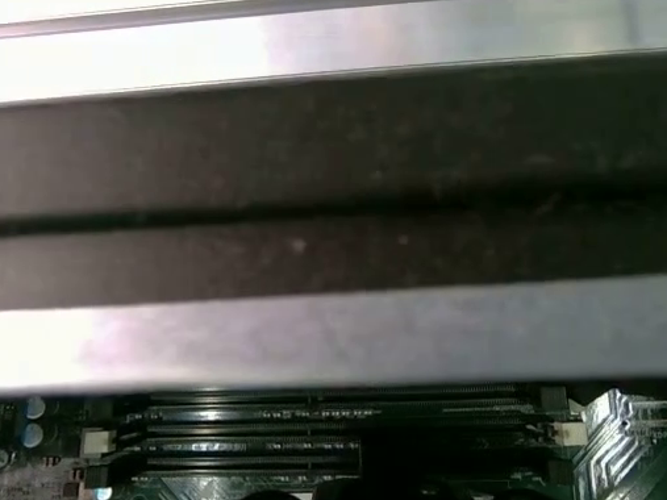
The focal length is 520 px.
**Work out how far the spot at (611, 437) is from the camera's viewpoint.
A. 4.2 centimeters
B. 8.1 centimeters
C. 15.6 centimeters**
C.

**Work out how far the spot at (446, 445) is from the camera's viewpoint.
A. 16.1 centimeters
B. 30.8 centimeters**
A.

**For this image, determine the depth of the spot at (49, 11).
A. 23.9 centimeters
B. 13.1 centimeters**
A.

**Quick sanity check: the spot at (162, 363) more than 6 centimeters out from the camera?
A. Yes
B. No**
B.

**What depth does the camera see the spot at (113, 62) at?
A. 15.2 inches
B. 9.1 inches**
B.

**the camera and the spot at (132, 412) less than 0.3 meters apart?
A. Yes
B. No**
A.

